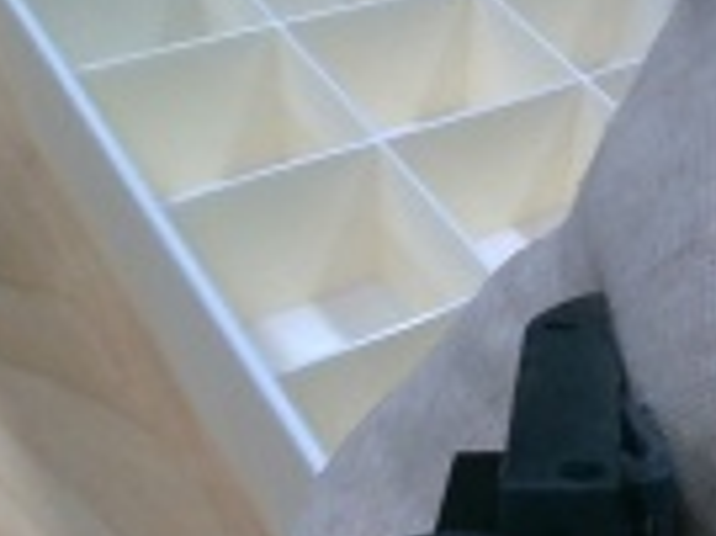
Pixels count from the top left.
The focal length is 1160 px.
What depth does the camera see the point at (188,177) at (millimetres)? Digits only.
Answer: 343
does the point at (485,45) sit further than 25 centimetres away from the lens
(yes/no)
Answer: yes
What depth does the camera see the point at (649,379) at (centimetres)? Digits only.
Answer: 8.4
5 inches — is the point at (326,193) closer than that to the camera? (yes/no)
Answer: no
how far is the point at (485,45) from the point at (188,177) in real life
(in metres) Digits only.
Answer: 0.094
